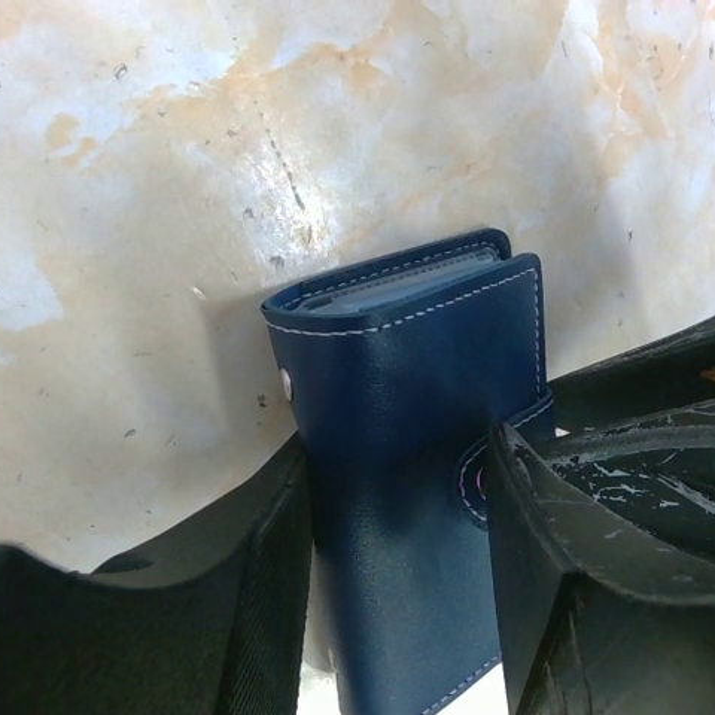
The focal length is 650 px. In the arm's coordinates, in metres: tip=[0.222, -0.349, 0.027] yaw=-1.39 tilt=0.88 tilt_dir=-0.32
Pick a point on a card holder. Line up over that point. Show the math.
Card holder: at (407, 334)
Going straight down, the gripper lands at: (406, 441)
Error right in the picture ~ -0.007 m
Error up in the picture ~ 0.027 m
Picture right, in the arm's axes = (cos(yaw), sin(yaw)) = (cos(-1.39), sin(-1.39)) = (0.180, -0.984)
Picture up, in the arm's axes = (-sin(yaw), cos(yaw)) = (0.984, 0.180)
Move = error right * picture right + error up * picture up = -0.007 * (0.180, -0.984) + 0.027 * (0.984, 0.180) = (0.025, 0.012) m
Target = tip + move = (0.222, -0.349) + (0.025, 0.012) = (0.247, -0.337) m
Distance to move = sqrt(0.025**2 + 0.012**2) = 0.028 m
Lined up to begin with (within 0.02 m)? 0.028 >= 0.02, so no
